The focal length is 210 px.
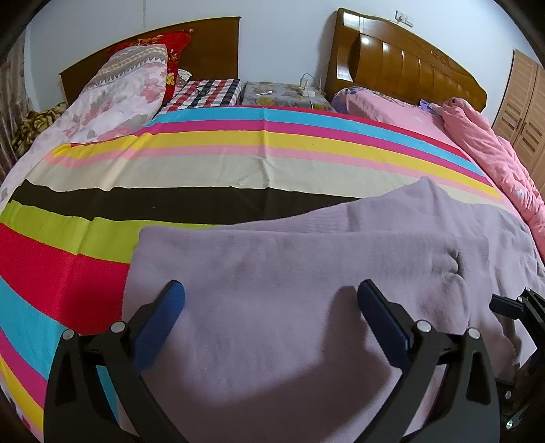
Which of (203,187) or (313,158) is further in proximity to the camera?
(313,158)

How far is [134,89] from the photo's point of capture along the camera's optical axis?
0.647 meters

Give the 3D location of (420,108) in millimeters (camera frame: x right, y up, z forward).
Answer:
(1078, 837, 1058)

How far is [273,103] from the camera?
971mm

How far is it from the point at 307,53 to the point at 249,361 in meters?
1.568

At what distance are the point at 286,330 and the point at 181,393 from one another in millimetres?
64

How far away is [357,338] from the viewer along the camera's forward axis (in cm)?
9.1

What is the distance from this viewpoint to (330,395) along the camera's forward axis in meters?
0.075

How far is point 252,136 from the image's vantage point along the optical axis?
267mm

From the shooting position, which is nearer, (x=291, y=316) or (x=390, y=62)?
(x=291, y=316)

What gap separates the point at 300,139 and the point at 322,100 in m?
1.004

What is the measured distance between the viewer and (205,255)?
0.112 m

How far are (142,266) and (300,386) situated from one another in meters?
0.104

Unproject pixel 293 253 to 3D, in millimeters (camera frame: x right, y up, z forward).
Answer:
(12, -15, 114)

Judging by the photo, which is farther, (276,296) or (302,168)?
(302,168)

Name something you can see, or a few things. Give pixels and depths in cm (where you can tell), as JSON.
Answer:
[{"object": "pink quilt", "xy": [493, 153]}, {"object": "checked cloth", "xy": [207, 91], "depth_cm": 94.3}, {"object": "striped bedsheet", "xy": [204, 163], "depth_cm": 22.0}, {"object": "nightstand", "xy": [282, 93], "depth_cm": 103.9}]

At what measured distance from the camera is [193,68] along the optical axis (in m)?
1.031

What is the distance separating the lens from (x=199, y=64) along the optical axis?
3.334 feet
